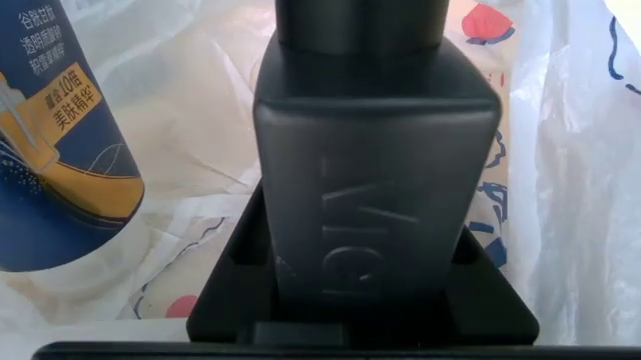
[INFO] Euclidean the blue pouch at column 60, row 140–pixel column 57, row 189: 0.6in
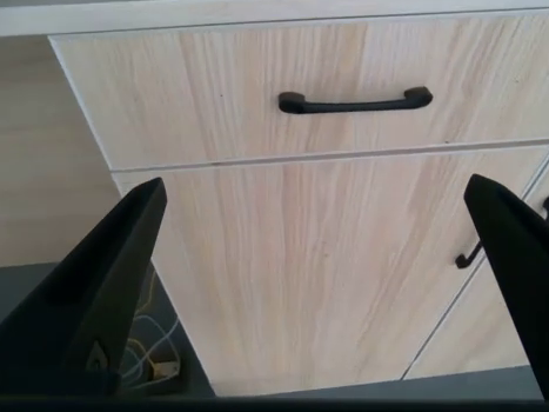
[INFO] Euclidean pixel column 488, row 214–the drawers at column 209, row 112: 10.5in
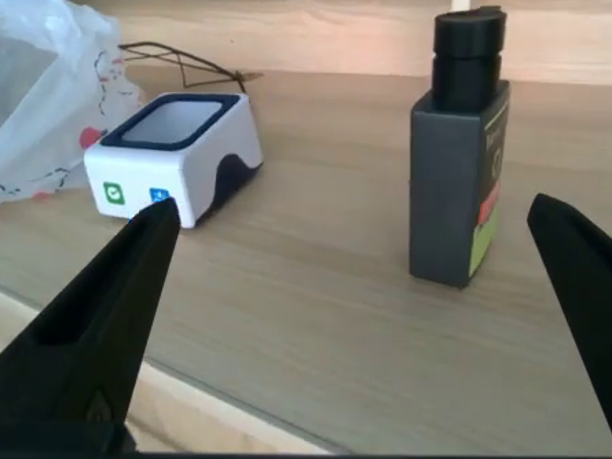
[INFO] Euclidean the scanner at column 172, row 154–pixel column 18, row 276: 5.1in
